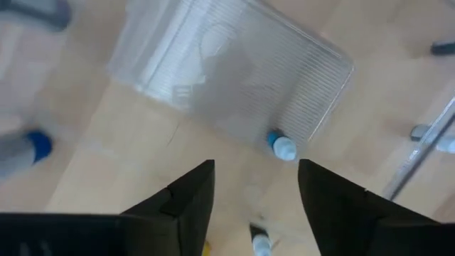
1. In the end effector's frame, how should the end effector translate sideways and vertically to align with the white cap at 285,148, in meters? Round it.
Right: 0.04 meters, then down: 0.03 meters.
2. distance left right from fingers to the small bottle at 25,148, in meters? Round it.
Left: 0.18 meters.
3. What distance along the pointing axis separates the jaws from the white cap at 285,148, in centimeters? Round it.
10 centimeters.
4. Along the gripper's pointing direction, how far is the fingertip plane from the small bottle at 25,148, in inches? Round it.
3 inches.
